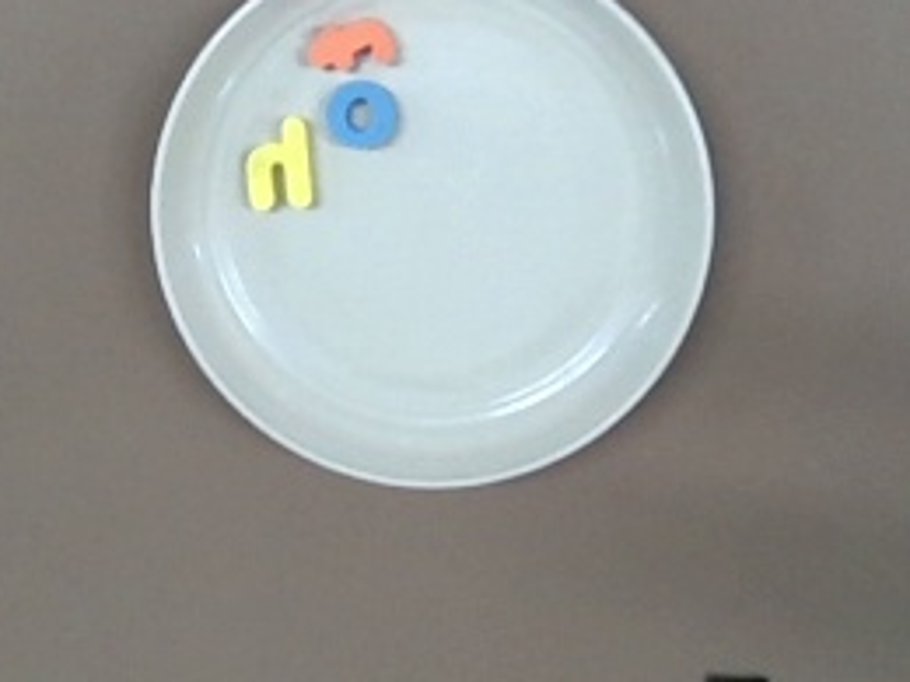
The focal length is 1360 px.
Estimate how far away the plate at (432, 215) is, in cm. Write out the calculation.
Actual size ≈ 19.8 cm
Opposite edges: (152, 211), (712, 211)
Apparent size = 712 - 152 = 560 px
Depth = focal length × actual size / apparent size = 1360 × 19.8 / 560 = 48.1 cm
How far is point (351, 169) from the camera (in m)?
0.498
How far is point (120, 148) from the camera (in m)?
0.509
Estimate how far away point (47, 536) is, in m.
0.538
